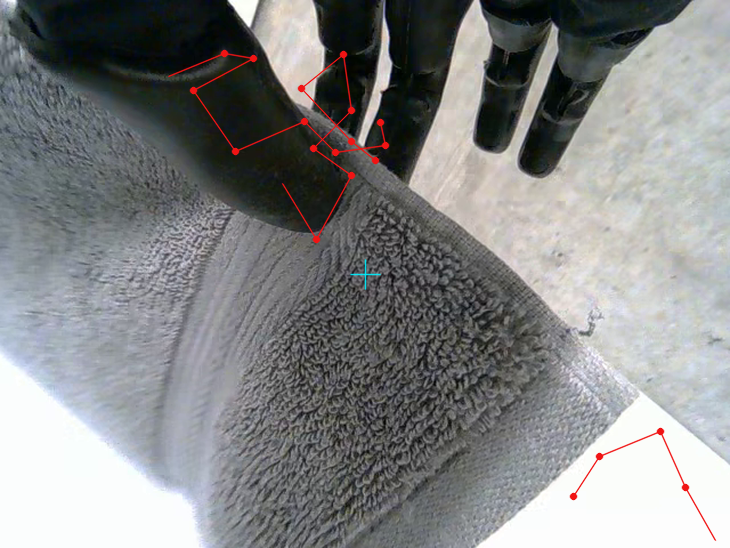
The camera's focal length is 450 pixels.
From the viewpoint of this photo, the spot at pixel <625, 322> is fifty-nine centimetres away.
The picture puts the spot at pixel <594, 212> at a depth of fifty-nine centimetres.
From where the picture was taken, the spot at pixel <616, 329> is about fifty-nine centimetres away.
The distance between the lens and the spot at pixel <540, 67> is sixty-one centimetres.
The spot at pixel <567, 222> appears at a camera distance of sixty-two centimetres.
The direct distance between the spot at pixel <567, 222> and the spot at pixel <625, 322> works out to fifteen centimetres.
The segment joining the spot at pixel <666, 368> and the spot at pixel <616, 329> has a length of seven centimetres.
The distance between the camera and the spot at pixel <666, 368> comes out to fifty-six centimetres.
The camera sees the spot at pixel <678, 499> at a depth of forty-five centimetres.
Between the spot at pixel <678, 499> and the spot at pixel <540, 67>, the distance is fifty-four centimetres.
